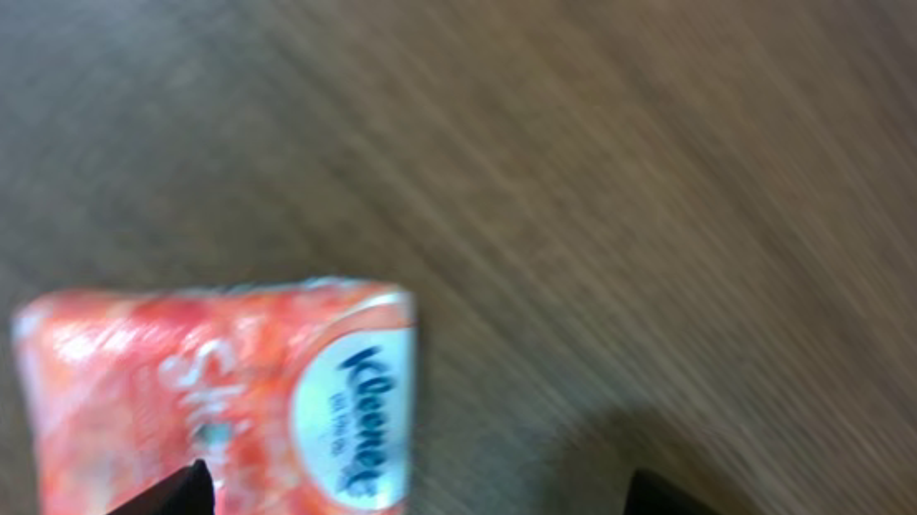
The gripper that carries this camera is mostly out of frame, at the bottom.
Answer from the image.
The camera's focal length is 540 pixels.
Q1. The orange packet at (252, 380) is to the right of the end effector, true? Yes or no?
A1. No

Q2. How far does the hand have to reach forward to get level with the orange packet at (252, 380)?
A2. Roughly 26 mm.

